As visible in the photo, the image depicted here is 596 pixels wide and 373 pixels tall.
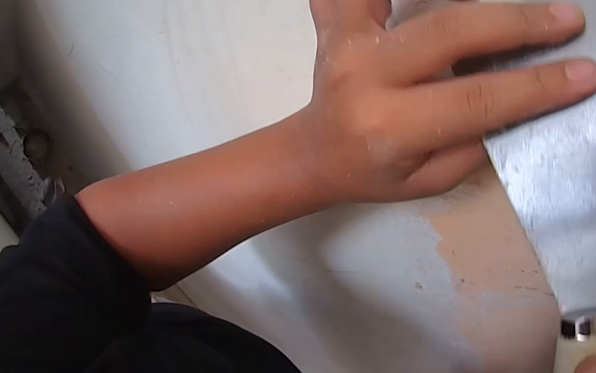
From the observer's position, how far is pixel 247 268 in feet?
2.072

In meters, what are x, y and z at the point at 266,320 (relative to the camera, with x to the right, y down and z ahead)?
(-0.067, 0.267, 0.755)

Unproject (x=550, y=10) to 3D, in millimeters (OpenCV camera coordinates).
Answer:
(87, -61, 106)

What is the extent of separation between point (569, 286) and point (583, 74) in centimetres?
7.5

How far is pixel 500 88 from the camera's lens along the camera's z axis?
11.8 cm

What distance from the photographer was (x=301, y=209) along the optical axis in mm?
221

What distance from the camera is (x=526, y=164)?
12.7 cm

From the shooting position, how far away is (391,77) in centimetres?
13.7

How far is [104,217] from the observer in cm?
24.5

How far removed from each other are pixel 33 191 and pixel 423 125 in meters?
1.493

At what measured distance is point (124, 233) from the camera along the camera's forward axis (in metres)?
0.243

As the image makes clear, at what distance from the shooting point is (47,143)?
3.984ft

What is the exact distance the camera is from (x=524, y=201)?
0.127m

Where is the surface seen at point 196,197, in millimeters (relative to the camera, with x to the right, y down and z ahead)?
(-62, 7, 236)

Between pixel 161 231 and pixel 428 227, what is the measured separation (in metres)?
0.181
